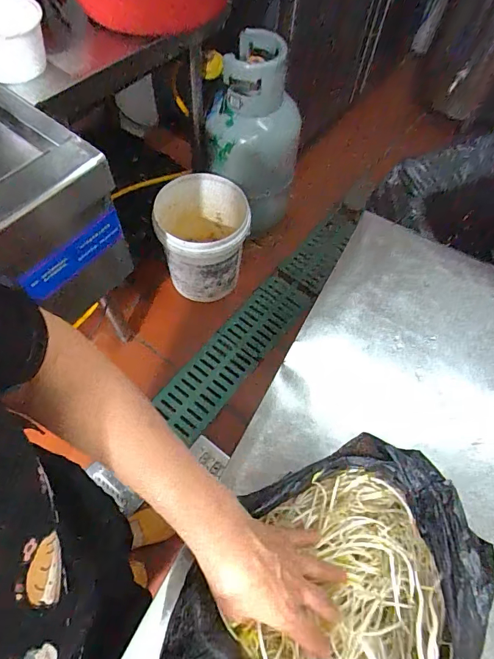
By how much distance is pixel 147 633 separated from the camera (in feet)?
1.357

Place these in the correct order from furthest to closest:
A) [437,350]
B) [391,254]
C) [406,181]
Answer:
1. [406,181]
2. [391,254]
3. [437,350]

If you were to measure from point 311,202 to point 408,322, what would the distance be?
1087 mm

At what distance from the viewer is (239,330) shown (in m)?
1.496

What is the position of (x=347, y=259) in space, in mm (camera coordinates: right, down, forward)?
(157, -109, 625)

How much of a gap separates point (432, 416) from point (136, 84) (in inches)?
64.45

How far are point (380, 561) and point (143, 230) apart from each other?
1.226 metres

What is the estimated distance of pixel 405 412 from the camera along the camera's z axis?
0.537 metres

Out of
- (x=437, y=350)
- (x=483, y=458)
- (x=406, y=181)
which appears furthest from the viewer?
(x=406, y=181)

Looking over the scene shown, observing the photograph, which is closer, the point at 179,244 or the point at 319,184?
the point at 179,244

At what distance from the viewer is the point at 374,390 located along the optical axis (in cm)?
54.5

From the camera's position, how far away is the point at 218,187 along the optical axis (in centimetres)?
136.7

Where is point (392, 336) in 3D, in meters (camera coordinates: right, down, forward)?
(0.211, 0.010, 0.578)

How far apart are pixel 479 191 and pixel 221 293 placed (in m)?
0.881

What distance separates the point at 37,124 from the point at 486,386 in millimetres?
907

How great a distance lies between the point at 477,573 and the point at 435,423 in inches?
8.48

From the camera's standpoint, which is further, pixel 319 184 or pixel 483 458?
pixel 319 184

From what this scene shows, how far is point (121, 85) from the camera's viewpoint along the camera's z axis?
1.607m

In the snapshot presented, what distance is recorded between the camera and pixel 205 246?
1.204 m

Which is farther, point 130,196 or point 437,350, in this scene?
point 130,196

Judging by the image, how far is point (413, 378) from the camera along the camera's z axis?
21.91 inches

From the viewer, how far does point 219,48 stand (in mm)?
1202

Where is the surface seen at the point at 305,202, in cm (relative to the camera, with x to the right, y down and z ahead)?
(22.9, -49.9, 156.8)
